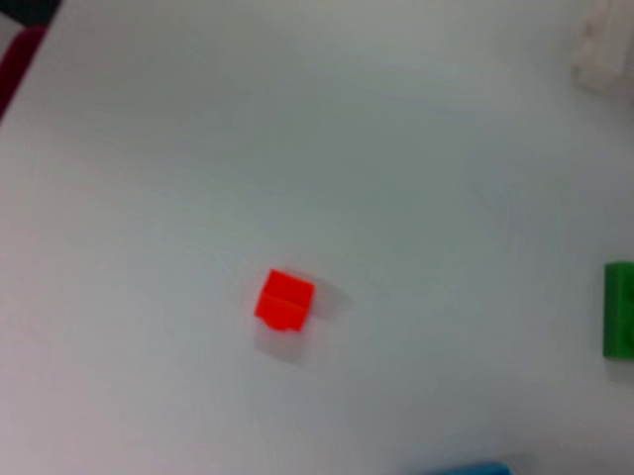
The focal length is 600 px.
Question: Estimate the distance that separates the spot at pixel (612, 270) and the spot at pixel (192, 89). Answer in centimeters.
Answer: Just about 15.3 cm.

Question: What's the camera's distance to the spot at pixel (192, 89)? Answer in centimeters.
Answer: Estimated at 20.4 cm.

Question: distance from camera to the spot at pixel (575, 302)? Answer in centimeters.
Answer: It's about 20.3 cm away.

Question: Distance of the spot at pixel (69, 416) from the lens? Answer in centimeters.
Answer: Looks like 18.5 cm.

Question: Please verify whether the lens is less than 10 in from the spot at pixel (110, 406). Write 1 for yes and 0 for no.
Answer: 1

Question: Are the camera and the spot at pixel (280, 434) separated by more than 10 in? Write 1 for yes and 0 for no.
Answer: 0

